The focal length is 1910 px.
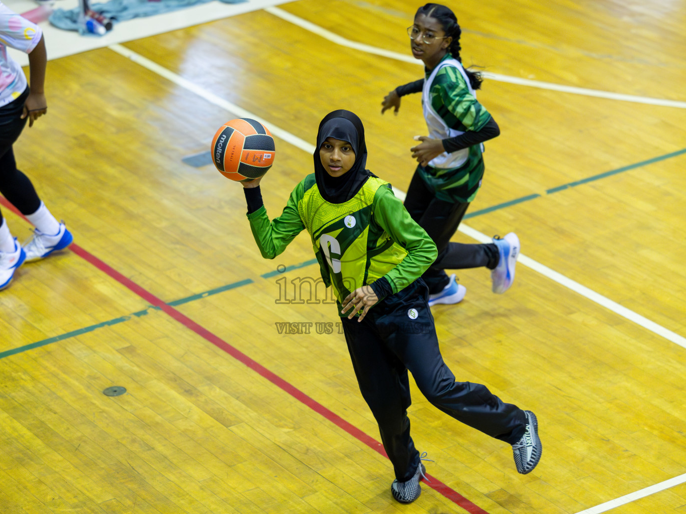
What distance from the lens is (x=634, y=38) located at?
927 inches

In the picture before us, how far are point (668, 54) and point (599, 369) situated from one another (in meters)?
11.1

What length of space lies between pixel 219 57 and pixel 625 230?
26.3 feet

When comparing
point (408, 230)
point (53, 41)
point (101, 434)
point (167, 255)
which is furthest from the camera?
point (53, 41)

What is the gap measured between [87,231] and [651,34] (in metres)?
10.4

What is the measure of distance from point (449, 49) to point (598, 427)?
2.54m

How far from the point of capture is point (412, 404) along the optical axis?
11740 mm

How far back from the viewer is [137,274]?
47.2 ft

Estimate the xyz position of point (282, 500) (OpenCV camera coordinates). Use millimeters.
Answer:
(-320, 1296, 10150)

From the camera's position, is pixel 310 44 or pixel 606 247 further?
pixel 310 44

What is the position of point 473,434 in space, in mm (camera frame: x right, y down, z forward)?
(765, 1044, 11223)

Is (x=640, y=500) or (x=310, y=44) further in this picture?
(x=310, y=44)

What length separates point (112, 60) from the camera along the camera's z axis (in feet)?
72.0

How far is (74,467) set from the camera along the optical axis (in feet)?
34.7

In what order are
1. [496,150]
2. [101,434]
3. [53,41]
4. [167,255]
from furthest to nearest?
[53,41]
[496,150]
[167,255]
[101,434]

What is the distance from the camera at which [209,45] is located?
22.9 meters

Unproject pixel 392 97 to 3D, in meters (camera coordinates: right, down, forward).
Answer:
(0.34, -1.11, 13.26)

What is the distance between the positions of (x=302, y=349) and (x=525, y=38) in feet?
37.8

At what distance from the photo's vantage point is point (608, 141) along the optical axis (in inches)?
725

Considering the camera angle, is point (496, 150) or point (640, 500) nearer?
point (640, 500)

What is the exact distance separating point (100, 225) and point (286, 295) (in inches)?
94.8

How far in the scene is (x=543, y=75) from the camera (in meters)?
21.4

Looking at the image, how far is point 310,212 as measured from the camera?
9.03 meters
